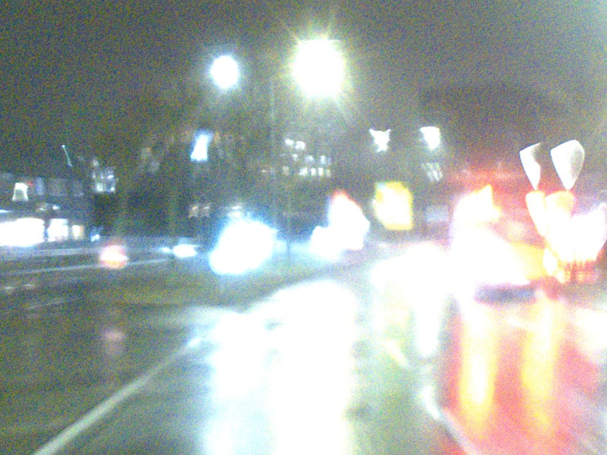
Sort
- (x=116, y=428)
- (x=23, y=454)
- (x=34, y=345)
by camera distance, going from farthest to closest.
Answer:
(x=34, y=345) > (x=116, y=428) > (x=23, y=454)

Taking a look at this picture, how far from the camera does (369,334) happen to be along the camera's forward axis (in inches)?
3017

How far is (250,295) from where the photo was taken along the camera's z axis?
78.8ft

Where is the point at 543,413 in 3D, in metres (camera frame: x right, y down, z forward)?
(2.27, 1.68, 7.88)

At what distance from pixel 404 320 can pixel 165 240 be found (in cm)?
5305

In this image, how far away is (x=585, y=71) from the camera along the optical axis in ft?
88.9

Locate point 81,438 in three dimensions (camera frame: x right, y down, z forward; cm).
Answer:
(-174, 158, 664)

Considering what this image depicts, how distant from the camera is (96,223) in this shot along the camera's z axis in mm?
24990

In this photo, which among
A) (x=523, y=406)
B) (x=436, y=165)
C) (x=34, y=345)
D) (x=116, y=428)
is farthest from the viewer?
(x=436, y=165)

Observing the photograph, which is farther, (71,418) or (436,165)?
(436,165)

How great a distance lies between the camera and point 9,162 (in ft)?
126

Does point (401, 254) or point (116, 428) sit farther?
point (401, 254)

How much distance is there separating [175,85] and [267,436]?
1879 centimetres

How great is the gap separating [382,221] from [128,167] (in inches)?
2116

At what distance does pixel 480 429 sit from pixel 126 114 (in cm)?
1857

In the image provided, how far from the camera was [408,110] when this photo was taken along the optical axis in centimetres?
7585

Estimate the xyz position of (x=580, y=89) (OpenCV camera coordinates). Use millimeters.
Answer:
(8763, -4164, 26595)

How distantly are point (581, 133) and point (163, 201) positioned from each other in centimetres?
1291

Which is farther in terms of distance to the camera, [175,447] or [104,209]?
[104,209]

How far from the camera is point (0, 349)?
40.2ft

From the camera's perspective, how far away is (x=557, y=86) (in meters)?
25.1

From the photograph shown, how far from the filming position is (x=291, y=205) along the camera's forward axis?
1918 inches

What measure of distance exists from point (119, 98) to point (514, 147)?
17.5 m
